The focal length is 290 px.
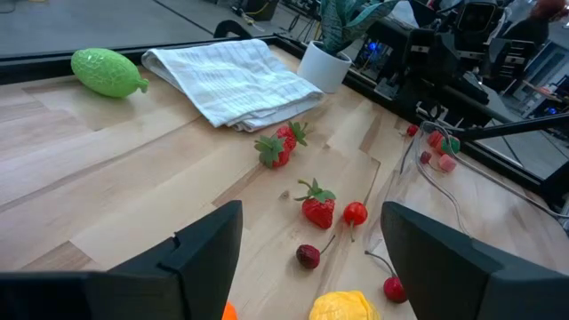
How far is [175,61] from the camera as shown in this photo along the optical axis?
0.392 metres

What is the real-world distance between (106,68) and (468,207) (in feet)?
1.708

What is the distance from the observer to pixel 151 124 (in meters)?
0.315

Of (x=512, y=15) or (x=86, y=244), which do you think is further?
(x=512, y=15)

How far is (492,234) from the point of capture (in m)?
0.411

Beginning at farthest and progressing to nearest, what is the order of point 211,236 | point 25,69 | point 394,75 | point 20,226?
point 394,75 → point 25,69 → point 20,226 → point 211,236

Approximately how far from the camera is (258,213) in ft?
0.906

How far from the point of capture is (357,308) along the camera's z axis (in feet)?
0.697

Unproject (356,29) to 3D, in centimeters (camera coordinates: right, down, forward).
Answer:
(13.6, -26.6, 56.1)

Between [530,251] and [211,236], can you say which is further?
[530,251]

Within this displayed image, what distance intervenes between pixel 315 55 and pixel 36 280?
613 mm

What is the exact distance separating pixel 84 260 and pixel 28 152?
11.6 centimetres

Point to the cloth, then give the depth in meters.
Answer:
[233, 82], 0.445 meters

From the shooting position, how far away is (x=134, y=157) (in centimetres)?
27.1

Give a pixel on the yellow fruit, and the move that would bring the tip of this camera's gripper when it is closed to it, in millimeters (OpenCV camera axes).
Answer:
[345, 306], offset (33, 84, 101)

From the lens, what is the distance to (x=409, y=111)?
2.262ft

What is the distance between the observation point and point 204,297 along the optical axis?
2.78 inches

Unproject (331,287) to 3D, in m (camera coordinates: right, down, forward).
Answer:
(0.038, 0.104, 0.244)
